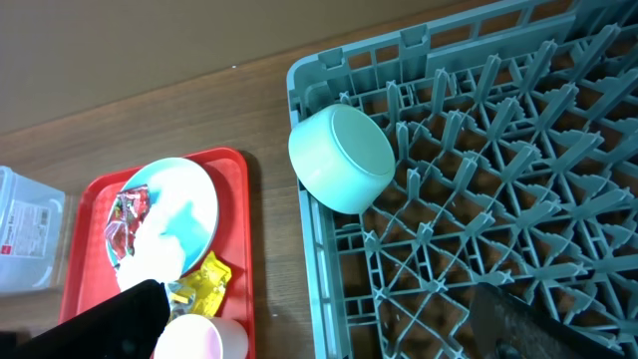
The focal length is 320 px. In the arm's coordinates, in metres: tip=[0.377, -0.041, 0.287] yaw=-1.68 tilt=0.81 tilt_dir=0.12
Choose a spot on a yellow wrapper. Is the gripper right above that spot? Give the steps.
Yellow wrapper: pixel (209, 278)
Going straight down, the gripper lands at: (376, 299)
Offset right in the image ≈ -0.209 m
Offset up in the image ≈ 0.022 m
Image right, in the arm's axes = (cos(yaw), sin(yaw)) = (cos(-1.68), sin(-1.68)) = (-0.109, -0.994)
Image up, in the arm's axes = (-sin(yaw), cos(yaw)) = (0.994, -0.109)
Move = offset right × image right + offset up × image up = -0.209 × (-0.109, -0.994) + 0.022 × (0.994, -0.109) = (0.045, 0.205) m
New position = tip + move = (0.377, -0.041) + (0.045, 0.205) = (0.422, 0.164) m
Length of the move = √(0.045² + 0.205²) = 0.210 m
Lined up (within 0.02 m)? 0.210 ≥ 0.02, so no
